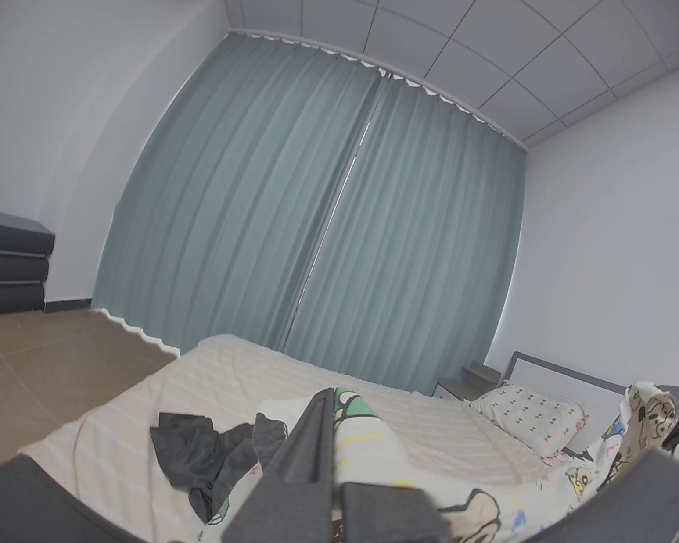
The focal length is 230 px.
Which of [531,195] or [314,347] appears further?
[531,195]

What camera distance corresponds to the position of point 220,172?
1448 millimetres

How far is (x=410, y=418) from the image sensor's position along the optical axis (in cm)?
90.8

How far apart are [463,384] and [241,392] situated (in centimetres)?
178.4

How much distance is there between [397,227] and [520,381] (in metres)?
1.435

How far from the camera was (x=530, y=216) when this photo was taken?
5.485 ft

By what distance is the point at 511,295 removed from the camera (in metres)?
1.680

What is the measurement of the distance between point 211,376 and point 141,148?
1882 mm

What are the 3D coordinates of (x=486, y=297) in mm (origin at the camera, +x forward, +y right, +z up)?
(1705, 1229, -211)

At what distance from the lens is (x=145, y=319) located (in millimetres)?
1352

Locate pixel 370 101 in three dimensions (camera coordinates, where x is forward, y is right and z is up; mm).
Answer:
(1617, 264, 1414)

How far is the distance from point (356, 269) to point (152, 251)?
1.511 m

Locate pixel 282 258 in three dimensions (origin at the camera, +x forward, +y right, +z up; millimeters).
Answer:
(1484, -376, 84)

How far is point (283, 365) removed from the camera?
3.470 ft

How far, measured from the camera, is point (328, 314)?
1514 mm

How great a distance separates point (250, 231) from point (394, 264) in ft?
3.355

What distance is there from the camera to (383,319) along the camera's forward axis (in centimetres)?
156.5

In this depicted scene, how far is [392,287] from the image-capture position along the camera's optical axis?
158.2cm

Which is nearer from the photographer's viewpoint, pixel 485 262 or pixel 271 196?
pixel 271 196

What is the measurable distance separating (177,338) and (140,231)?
0.862m
